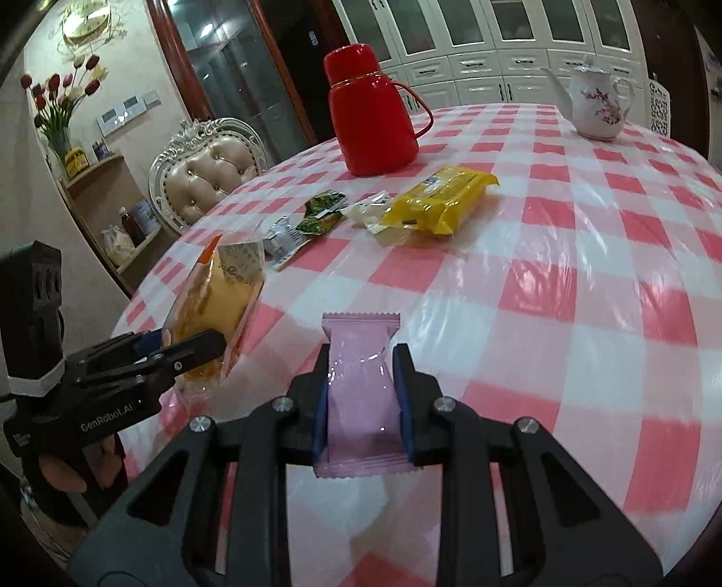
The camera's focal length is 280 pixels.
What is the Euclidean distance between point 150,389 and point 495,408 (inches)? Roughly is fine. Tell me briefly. The 3D distance between point 150,389 and point 495,408 comes to 7 in.
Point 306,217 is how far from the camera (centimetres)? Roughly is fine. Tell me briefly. Point 306,217 appears at a camera distance of 35 cm.
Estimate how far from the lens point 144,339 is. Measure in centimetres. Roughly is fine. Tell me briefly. From the lens, point 144,339 is about 15 cm away.
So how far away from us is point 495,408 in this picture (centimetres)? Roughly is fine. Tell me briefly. Seen from the camera, point 495,408 lies at a depth of 12 cm.
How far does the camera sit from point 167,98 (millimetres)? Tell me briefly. In camera coordinates, point 167,98 has a depth of 841 mm.
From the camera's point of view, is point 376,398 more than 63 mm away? Yep.
